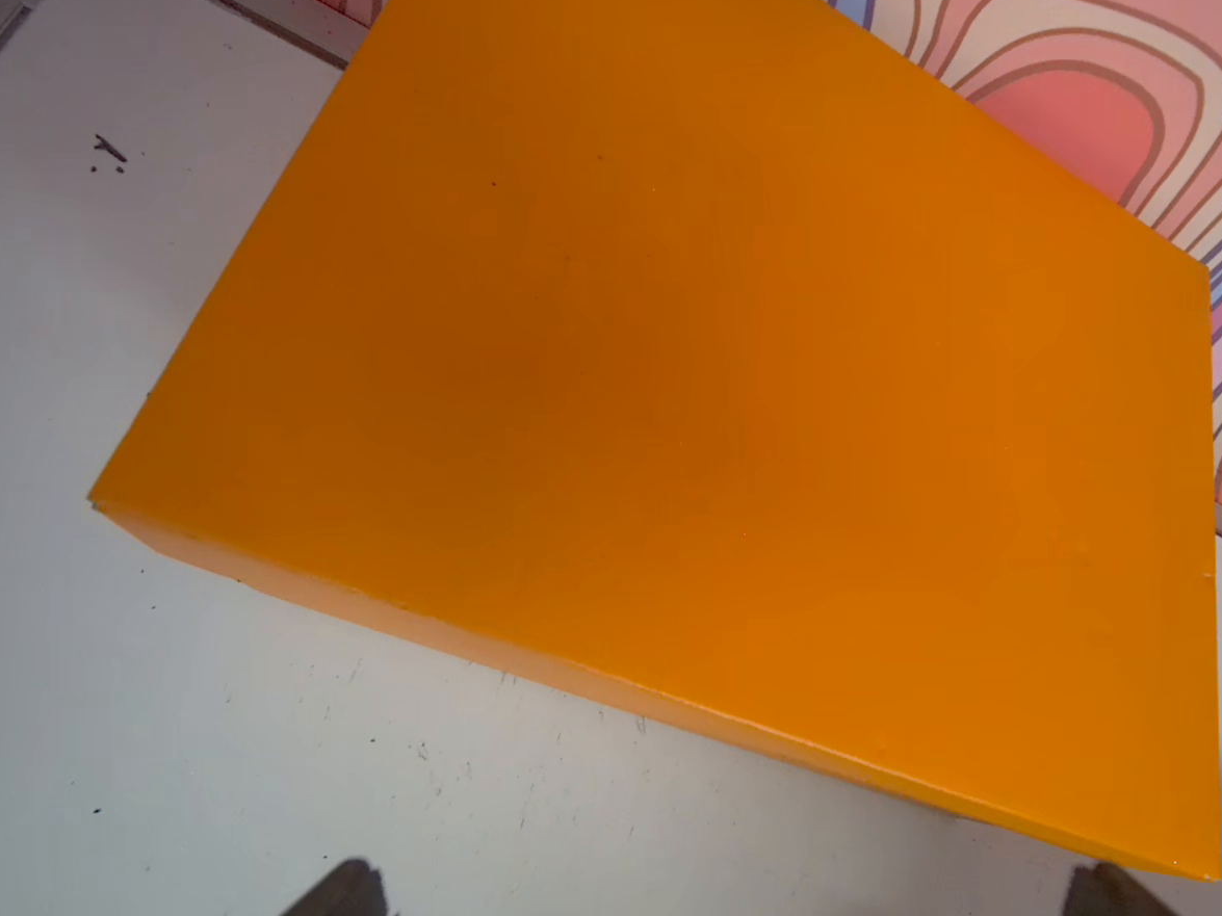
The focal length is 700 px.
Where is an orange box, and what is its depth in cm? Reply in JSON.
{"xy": [682, 380], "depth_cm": 20.6}
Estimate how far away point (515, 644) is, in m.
0.17
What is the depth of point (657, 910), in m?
0.28
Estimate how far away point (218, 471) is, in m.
0.15
